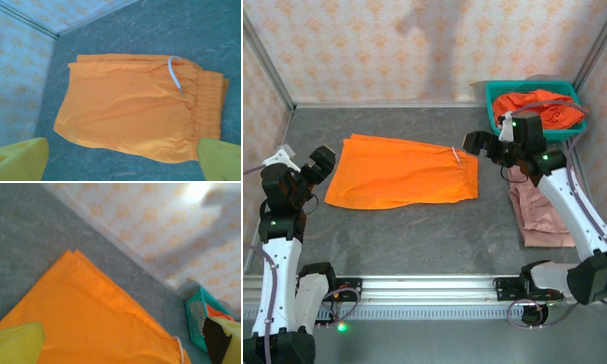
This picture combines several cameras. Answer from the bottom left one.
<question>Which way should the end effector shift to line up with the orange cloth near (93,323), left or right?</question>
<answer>Left, judging by the image.</answer>
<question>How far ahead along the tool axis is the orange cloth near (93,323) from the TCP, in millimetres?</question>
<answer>198 millimetres ahead.</answer>
